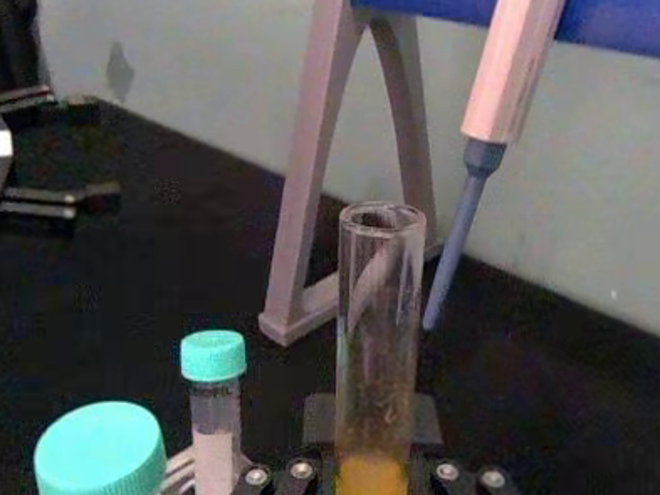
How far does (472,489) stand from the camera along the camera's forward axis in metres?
0.134

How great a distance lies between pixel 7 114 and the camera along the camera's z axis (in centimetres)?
38.0

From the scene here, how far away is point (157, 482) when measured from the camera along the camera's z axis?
19.3cm

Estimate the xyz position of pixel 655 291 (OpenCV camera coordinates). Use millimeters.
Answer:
(210, 28, 424)

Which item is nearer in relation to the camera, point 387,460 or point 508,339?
point 387,460

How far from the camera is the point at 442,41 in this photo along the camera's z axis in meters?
0.466

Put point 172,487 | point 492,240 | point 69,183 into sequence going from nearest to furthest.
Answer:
point 172,487 < point 492,240 < point 69,183

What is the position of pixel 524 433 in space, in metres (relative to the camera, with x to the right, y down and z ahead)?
(0.104, 0.099, 0.357)

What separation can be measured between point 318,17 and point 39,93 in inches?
6.87

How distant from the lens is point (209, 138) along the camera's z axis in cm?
72.4

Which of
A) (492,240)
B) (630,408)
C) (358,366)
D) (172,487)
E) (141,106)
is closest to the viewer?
(358,366)

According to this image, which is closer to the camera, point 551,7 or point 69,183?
point 551,7

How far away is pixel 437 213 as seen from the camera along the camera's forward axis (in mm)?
524

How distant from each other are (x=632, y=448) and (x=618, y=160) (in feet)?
0.565

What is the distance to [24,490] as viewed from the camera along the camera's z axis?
1.061 ft

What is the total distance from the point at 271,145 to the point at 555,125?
0.306 meters

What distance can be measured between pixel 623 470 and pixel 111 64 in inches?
28.49

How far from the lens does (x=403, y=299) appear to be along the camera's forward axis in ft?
0.422

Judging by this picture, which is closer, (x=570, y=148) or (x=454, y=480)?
(x=454, y=480)

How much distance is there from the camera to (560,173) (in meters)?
0.440

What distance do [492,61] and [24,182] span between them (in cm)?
51.6

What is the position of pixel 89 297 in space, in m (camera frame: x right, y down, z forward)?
(-0.167, 0.035, 0.464)

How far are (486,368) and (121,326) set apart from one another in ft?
0.765
